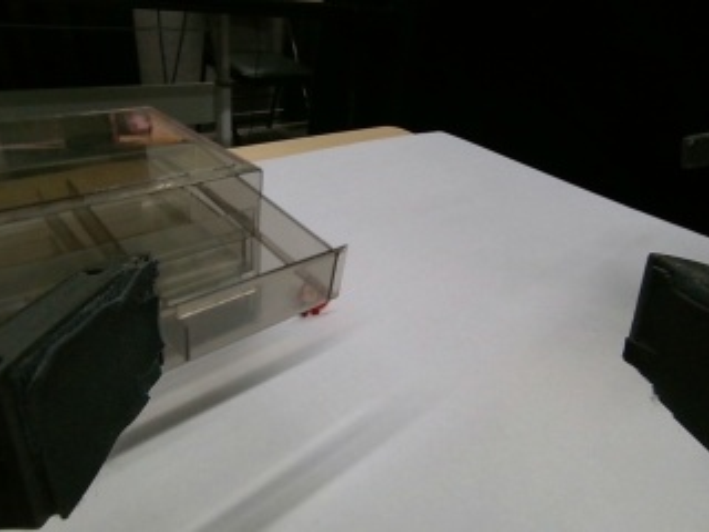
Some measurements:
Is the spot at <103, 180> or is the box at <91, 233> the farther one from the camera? the spot at <103, 180>
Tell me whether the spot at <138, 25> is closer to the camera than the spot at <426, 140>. no
